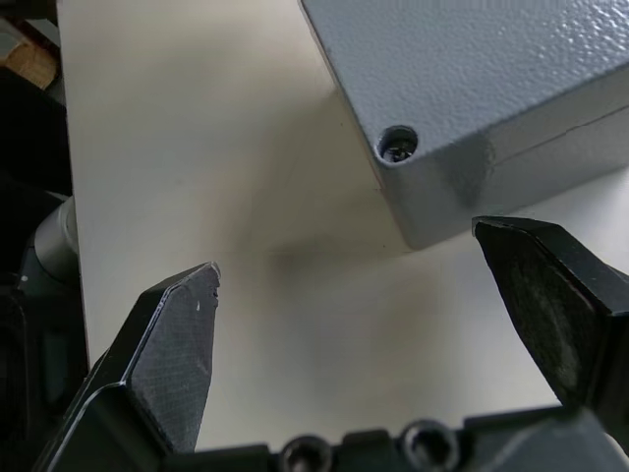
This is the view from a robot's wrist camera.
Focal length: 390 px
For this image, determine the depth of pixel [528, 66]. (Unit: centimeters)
7.2

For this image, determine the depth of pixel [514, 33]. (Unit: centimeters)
7.5

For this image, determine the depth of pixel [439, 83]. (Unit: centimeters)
7.6

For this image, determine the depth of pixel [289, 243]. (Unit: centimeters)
13.5

